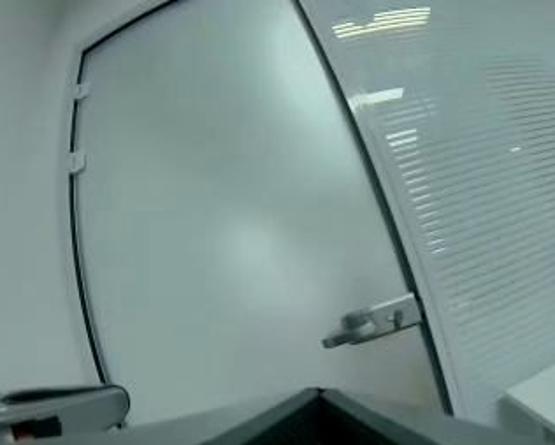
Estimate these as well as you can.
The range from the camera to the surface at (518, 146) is 20.5 inches.
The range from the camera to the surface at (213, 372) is 22.6 inches.
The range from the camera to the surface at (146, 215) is 28.0 inches.
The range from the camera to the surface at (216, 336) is 23.3 inches.
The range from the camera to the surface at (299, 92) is 27.3 inches.
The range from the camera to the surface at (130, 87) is 33.6 inches.
